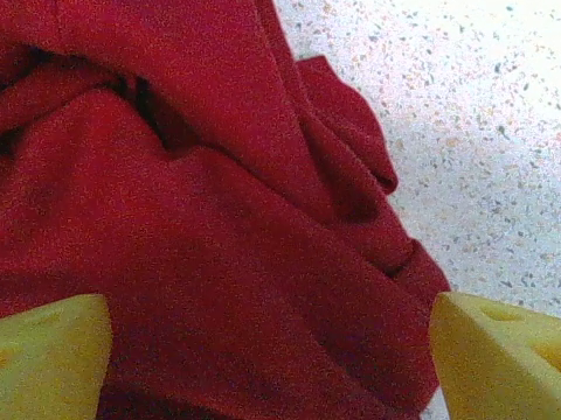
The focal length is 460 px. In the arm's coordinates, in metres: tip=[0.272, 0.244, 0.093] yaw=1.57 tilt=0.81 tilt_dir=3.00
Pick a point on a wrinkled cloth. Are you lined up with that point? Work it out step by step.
Wrinkled cloth: at (110, 127)
Going straight down, the gripper lands at: (256, 317)
Gap right in the image: about -0.041 m
Gap up in the image: about 0.050 m
Image right, in the arm's axes = (cos(yaw), sin(yaw)) = (cos(1.57), sin(1.57)) = (0.001, 1.000)
Image up, in the arm's axes = (-sin(yaw), cos(yaw)) = (-1.000, 0.001)
Move = gap right * image right + gap up * image up = -0.041 * (0.001, 1.000) + 0.050 * (-1.000, 0.001) = (-0.050, -0.041) m
Goal = tip + move = (0.272, 0.244) + (-0.050, -0.041) = (0.222, 0.203) m
Length of the move = sqrt((-0.050)^2 + (-0.041)^2) = 0.065 m
Lined up (within 0.02 m)? 0.065 >= 0.02, so no
